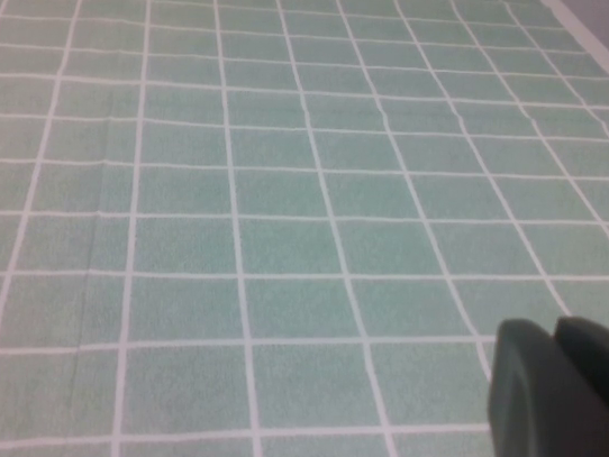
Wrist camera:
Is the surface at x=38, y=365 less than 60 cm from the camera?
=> yes
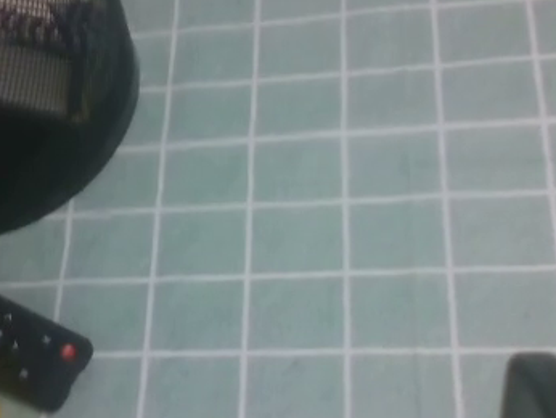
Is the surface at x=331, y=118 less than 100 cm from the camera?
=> yes
